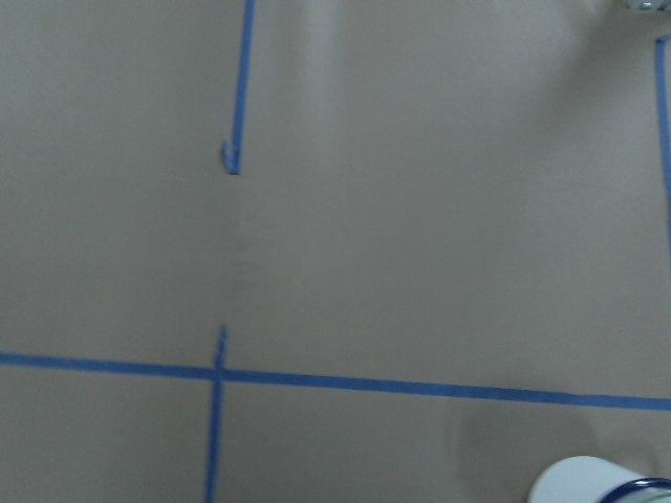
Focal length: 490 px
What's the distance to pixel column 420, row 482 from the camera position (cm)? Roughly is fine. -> The depth is 41 centimeters.
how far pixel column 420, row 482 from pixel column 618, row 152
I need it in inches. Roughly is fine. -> Approximately 14 inches.
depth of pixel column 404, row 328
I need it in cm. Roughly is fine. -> Looks like 43 centimeters.
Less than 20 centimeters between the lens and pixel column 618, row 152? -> Nope.
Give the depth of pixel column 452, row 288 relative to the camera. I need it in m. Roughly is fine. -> Pixel column 452, row 288 sits about 0.43 meters away.
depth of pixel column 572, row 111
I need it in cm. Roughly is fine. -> 46 centimeters, roughly.
